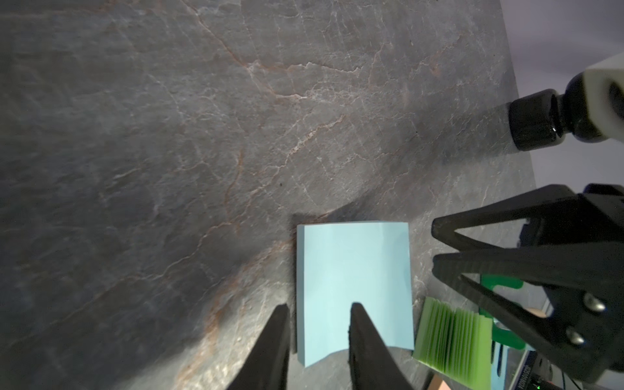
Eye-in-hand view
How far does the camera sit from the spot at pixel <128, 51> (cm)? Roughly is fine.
That's 10cm.
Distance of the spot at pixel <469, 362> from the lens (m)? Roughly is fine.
0.17m, roughly.
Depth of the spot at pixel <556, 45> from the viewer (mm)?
397mm.
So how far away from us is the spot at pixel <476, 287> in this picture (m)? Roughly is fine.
I'd estimate 0.12m.
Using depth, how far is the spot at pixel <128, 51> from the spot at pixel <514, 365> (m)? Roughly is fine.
Best guess: 0.52m.
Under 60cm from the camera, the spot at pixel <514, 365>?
yes
